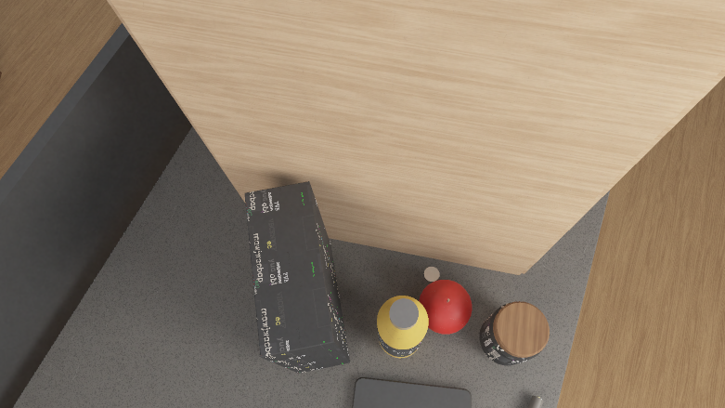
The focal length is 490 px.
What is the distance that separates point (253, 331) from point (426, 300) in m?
0.23

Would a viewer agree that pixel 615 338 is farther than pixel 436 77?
Yes

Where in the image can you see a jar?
(514, 334)

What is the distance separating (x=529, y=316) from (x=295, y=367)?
0.28 metres

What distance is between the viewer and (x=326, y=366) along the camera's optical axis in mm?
631

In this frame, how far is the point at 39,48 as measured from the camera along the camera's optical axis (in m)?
1.93

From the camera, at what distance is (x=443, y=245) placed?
2.082ft

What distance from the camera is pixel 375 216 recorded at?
0.59m

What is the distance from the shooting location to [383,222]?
60.4cm

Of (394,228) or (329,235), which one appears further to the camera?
(329,235)

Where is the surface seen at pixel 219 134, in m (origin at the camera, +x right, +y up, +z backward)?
(-0.137, 0.067, -0.479)

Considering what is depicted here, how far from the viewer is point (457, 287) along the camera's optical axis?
62.0cm

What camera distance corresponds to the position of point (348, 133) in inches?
16.59

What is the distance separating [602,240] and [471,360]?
1.10m

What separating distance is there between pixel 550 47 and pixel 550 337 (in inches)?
18.67

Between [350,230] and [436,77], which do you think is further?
[350,230]

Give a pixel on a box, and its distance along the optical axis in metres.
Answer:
(294, 280), 0.473 metres

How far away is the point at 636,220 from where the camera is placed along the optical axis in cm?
156.0

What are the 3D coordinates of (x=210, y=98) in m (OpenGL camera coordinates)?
(-0.127, 0.089, -0.419)

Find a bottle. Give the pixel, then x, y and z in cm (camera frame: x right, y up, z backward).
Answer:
(401, 325), at (4.0, -12.3, -50.0)
